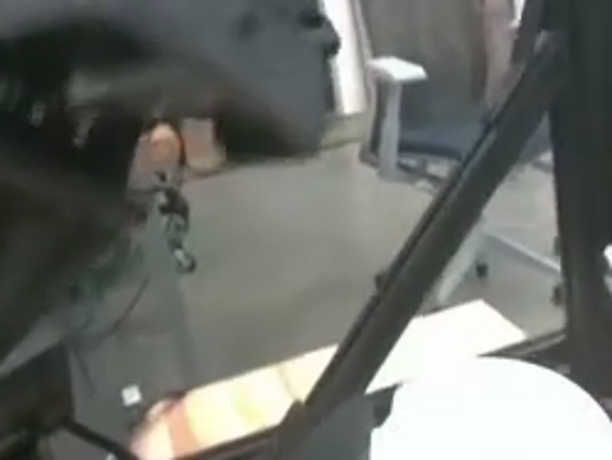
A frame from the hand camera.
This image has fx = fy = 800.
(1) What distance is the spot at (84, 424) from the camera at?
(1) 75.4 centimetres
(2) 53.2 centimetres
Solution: 2
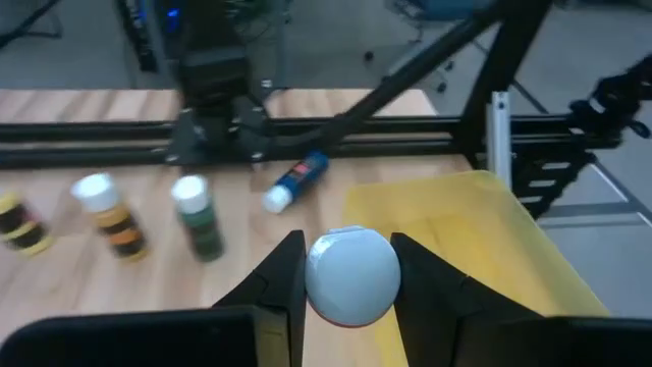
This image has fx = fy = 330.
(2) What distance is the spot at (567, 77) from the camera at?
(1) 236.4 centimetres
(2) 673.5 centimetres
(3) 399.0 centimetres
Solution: 1
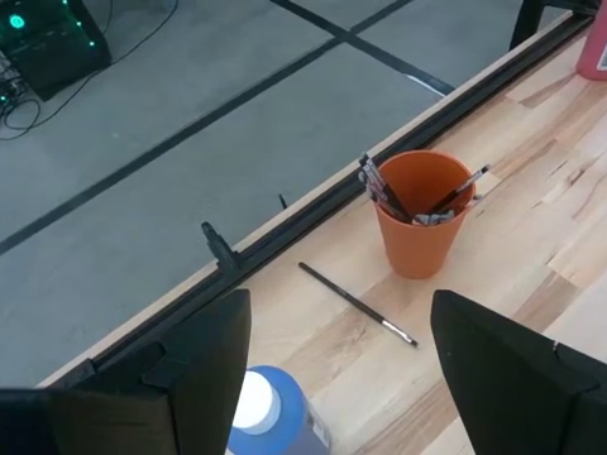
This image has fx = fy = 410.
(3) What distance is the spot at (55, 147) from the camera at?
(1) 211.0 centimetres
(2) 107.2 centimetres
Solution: 1
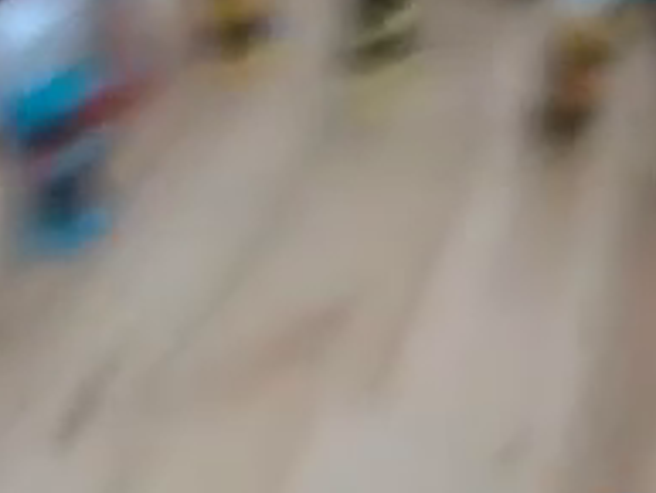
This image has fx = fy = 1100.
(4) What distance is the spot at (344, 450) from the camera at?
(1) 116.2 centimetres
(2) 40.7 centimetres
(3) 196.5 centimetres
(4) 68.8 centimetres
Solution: 2
